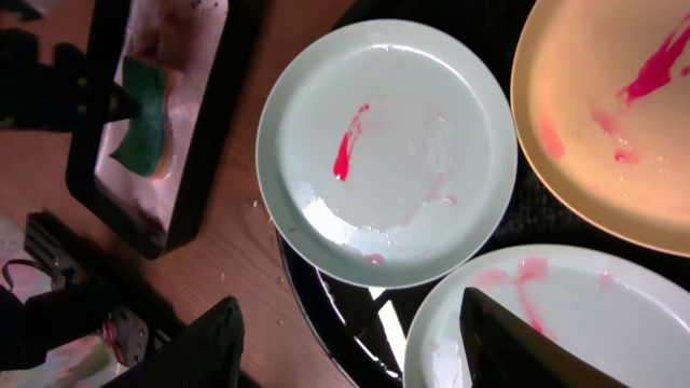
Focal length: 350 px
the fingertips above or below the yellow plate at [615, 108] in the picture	below
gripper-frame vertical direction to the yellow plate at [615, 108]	up
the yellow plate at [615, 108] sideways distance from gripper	15.3 cm right
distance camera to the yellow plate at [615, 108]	19.4 cm
